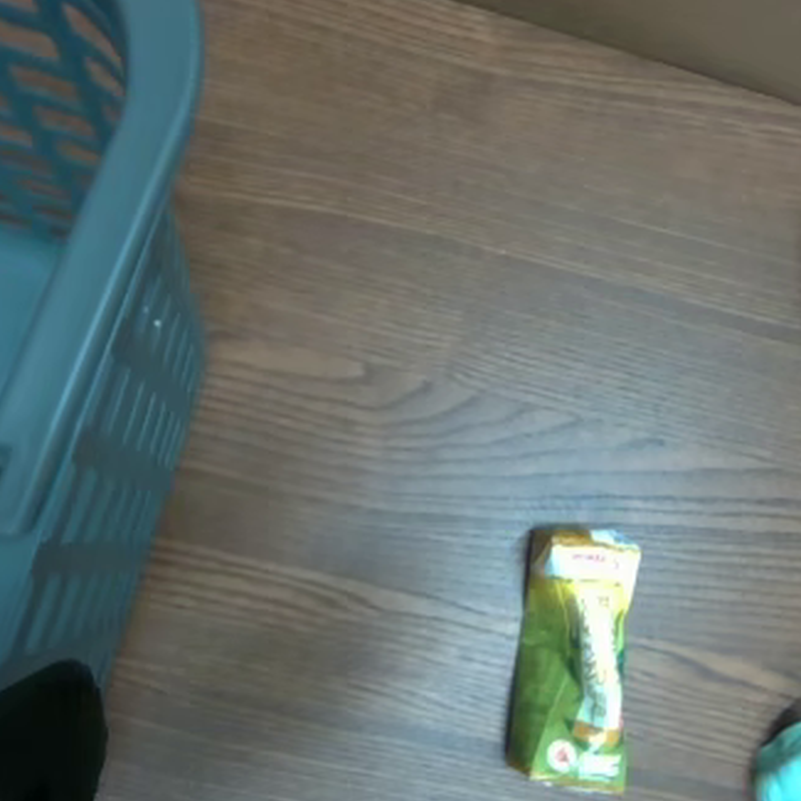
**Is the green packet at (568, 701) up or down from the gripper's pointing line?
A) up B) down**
B

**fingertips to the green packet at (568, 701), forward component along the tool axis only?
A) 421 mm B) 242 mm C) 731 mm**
B

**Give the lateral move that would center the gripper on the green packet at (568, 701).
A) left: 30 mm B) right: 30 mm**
B

